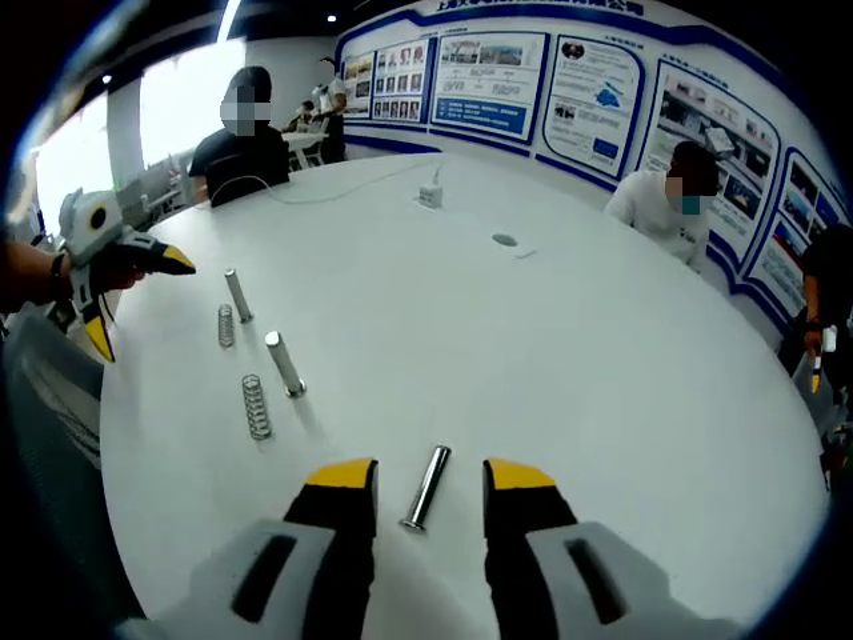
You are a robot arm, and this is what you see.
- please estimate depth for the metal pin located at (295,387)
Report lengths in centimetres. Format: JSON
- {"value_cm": 18.7}
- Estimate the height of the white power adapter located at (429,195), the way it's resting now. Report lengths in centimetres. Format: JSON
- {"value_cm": 4.1}
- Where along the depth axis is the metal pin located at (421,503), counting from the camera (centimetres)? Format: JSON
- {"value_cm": 14.4}
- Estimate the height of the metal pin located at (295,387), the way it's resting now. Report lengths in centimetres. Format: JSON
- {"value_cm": 5.9}
